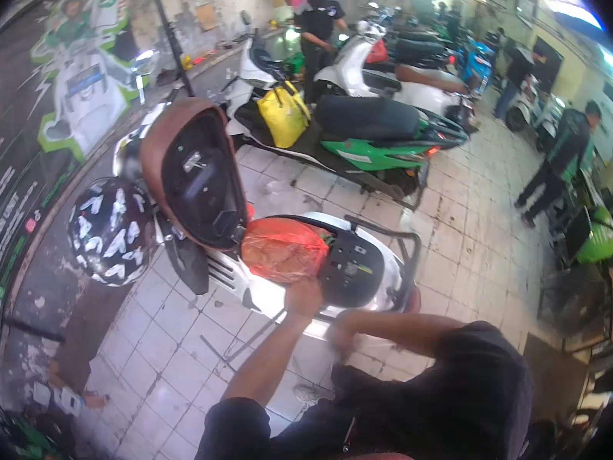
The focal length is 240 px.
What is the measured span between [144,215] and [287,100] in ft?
4.274

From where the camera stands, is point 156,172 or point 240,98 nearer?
point 156,172

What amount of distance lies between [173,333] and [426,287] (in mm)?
1790

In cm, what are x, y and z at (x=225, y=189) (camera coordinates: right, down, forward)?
(-30.5, -15.2, 84.9)

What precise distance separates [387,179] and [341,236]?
3.051ft

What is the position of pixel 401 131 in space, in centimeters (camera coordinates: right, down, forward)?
(55.0, -56.5, 119.8)

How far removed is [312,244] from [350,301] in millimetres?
234

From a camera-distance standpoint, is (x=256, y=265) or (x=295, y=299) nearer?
(x=295, y=299)

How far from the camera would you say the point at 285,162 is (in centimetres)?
194.0

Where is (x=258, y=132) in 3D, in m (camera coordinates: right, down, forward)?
(-0.361, -0.744, 1.671)

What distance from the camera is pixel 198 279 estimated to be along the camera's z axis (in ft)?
3.290

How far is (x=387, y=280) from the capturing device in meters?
0.771

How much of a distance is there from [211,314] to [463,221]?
7.148ft

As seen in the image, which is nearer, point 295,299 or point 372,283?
point 295,299

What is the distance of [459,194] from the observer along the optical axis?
202.4 centimetres

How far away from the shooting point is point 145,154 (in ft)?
1.510

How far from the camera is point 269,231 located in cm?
84.1

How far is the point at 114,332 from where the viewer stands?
127.2cm

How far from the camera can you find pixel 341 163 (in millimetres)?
1547

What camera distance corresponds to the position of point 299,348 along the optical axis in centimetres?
140.7

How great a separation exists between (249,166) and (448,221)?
1.787 m

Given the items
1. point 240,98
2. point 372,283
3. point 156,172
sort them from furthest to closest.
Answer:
1. point 240,98
2. point 372,283
3. point 156,172

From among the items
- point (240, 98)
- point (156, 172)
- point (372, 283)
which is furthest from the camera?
point (240, 98)
